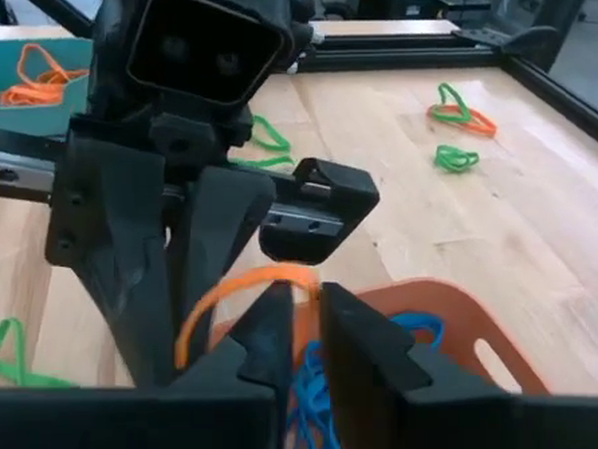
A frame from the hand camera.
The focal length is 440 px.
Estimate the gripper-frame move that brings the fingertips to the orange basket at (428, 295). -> right 7.6 centimetres, down 6.4 centimetres, forward 11.1 centimetres
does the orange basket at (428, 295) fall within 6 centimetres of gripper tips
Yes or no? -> no
